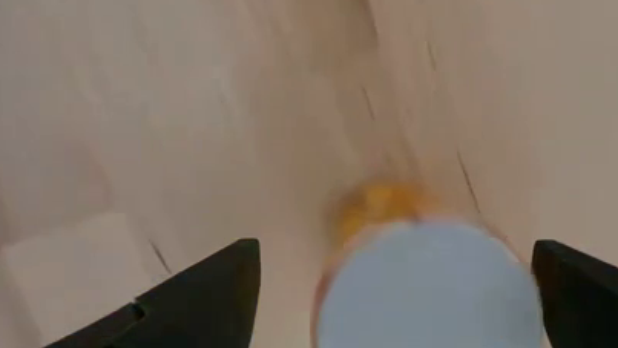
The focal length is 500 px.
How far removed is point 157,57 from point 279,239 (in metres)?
0.07

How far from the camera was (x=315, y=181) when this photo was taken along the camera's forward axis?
15.5 cm

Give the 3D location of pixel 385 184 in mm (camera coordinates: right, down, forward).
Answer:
(24, 3, 154)

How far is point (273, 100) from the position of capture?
152 millimetres

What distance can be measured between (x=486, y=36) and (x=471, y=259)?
87 mm

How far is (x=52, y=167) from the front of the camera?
157mm

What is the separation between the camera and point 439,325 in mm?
88

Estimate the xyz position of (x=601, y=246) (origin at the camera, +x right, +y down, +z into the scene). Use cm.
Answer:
(9.7, 2.4, 15.5)

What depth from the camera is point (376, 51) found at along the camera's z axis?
14.8 centimetres

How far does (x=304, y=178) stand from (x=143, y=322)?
0.09 metres

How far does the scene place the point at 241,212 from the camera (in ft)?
0.52

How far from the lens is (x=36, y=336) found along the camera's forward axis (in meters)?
0.17

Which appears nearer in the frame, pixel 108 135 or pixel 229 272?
pixel 229 272

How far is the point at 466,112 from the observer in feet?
0.49

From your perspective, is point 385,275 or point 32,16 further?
point 32,16

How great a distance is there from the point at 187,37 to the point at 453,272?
10.5 centimetres

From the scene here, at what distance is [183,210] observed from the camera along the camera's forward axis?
0.517ft

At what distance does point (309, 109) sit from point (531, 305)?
8.8cm

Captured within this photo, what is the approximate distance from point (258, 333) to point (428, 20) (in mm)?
112

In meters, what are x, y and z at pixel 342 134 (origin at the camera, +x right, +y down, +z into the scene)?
(0.011, -0.012, 0.152)
